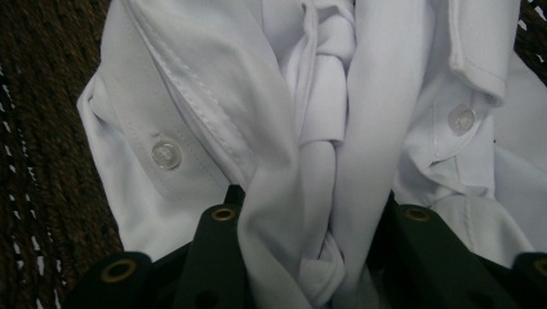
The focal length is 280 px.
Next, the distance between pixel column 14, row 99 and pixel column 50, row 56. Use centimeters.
3.2
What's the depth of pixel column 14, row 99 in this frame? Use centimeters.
15.8
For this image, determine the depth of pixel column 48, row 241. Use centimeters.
14.4
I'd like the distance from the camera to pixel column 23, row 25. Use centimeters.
16.5
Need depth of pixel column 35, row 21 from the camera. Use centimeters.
16.5
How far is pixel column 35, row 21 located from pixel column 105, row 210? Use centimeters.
12.3
